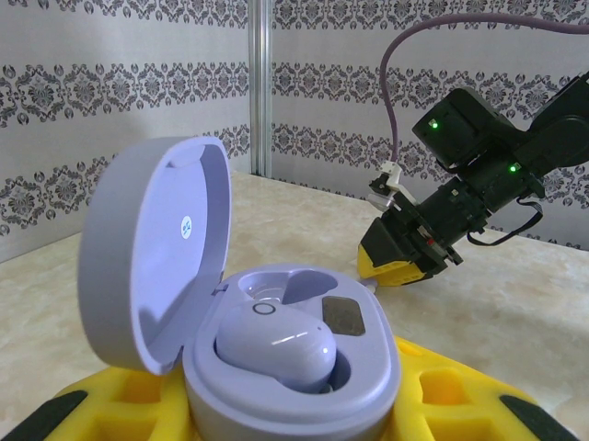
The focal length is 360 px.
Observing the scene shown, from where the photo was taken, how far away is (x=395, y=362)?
0.212ft

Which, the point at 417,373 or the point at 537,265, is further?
the point at 537,265

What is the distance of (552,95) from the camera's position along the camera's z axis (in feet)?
1.86

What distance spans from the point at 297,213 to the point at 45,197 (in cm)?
38.3

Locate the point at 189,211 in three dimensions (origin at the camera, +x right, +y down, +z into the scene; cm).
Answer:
(-2.4, -0.3, 8.9)

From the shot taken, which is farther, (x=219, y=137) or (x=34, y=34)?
(x=219, y=137)

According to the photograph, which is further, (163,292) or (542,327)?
(542,327)

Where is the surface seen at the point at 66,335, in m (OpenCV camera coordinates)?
(-0.220, 0.112, 0.355)

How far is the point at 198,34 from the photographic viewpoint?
2.171ft

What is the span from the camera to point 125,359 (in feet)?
0.17

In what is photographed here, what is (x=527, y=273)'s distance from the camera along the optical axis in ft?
1.57

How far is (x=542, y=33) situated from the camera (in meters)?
0.55

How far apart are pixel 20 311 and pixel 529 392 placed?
503 millimetres

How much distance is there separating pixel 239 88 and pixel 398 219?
0.55m

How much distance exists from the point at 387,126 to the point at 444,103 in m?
0.37

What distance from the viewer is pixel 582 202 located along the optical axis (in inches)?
23.36

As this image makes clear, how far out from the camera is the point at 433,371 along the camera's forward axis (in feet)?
0.23

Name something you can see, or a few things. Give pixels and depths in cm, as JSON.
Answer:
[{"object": "open lilac charging case", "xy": [283, 407], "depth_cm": 5.2}]
